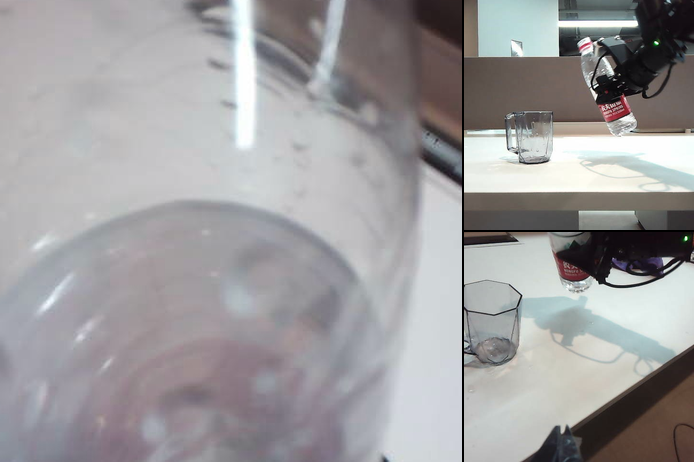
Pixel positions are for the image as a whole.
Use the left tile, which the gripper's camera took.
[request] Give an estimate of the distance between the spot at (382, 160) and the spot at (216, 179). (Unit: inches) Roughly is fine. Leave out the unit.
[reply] 6
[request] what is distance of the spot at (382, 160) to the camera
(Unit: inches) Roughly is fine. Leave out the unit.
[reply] 16
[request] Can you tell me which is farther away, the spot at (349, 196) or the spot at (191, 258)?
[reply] spot at (349, 196)
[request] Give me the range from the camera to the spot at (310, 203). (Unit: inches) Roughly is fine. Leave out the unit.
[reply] 14
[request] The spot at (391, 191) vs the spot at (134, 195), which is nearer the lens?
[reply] spot at (134, 195)
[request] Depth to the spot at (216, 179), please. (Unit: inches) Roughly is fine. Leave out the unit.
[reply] 13
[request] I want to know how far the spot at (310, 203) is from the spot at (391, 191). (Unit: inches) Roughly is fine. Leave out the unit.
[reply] 3
